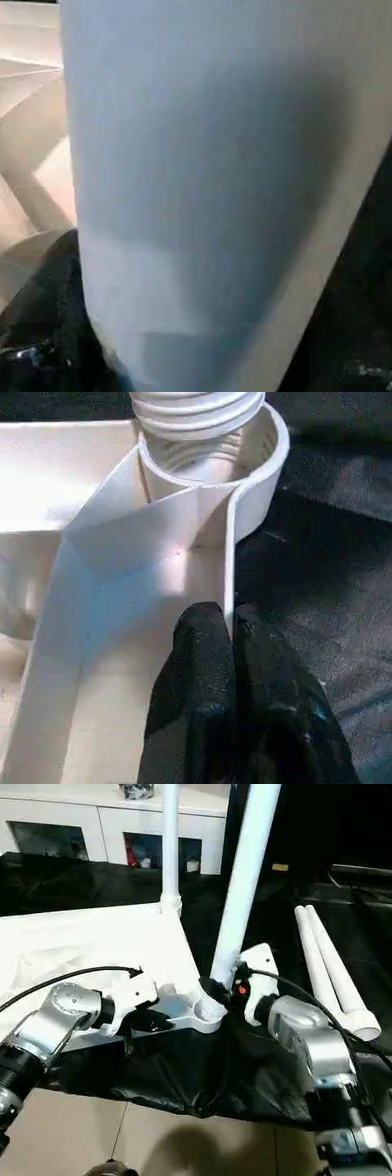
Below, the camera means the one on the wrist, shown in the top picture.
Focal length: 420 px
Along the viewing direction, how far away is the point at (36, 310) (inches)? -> 2.5 inches.
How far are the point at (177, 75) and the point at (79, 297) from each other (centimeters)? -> 4.5 centimeters.
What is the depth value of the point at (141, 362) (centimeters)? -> 6.5 centimeters.
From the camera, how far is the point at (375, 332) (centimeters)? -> 6.8 centimeters.
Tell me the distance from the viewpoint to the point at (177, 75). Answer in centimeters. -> 4.2 centimeters.
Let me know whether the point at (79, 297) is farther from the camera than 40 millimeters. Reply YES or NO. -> YES.
